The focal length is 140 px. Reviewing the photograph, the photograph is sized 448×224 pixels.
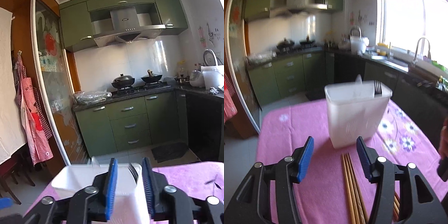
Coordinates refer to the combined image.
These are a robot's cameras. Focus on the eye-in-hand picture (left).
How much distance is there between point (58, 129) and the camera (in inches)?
51.74

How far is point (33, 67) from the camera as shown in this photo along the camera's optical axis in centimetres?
112.0

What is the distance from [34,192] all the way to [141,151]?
1579mm

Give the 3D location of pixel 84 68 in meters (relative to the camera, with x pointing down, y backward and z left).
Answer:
(-0.701, -2.171, 0.441)

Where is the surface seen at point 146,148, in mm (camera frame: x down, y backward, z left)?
(492, -1860, -467)

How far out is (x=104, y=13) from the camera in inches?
69.69

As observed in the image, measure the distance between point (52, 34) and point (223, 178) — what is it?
1973mm

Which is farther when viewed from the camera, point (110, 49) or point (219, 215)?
point (110, 49)

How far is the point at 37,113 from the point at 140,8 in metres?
2.001

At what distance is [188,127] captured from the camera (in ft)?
4.726

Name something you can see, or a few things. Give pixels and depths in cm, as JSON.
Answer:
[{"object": "white plastic utensil holder", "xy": [126, 218], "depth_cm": 16.4}]

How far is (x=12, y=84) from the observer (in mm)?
1104

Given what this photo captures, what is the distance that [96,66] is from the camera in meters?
2.153

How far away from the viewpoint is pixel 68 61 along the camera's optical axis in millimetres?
1918

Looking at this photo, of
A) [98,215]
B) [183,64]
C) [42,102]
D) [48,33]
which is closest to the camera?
[98,215]

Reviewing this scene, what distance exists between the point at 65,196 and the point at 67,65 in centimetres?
193.0

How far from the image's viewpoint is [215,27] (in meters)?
1.108

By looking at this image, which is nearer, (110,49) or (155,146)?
(155,146)
